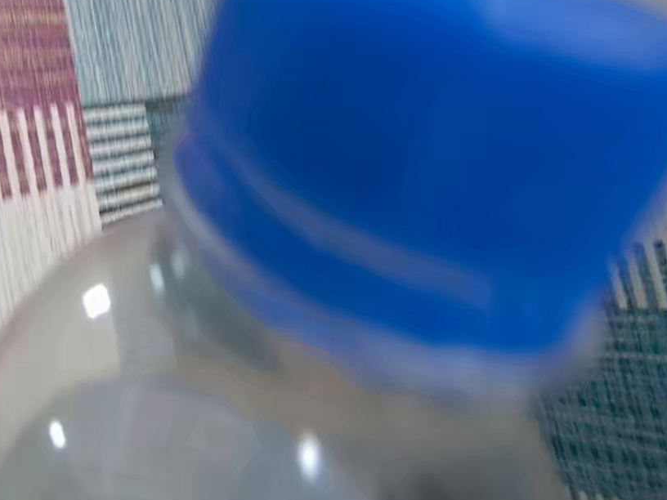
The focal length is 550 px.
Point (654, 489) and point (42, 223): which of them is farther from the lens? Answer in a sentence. Between point (654, 489) and point (42, 223), the object deeper in the scene is point (654, 489).
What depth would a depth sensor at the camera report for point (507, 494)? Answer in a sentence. In camera coordinates, point (507, 494) has a depth of 46.2 centimeters.
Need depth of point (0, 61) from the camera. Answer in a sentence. The distance from the camera to point (0, 61) is 33.6 centimeters.
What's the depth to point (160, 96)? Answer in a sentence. Looking through the camera, point (160, 96) is about 46.9 centimeters away.
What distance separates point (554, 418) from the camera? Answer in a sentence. By my estimate, point (554, 418) is 74.5 centimeters from the camera.
